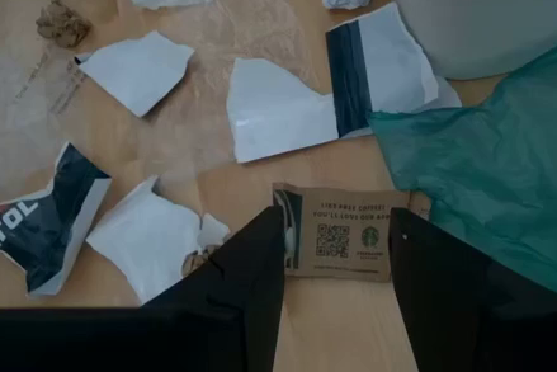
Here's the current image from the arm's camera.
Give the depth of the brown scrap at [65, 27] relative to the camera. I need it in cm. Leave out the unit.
39.0

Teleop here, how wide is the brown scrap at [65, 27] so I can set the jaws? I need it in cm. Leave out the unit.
4.4

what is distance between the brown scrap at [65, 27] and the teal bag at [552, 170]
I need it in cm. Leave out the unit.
42.2

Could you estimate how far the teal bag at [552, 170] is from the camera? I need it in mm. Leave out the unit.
248

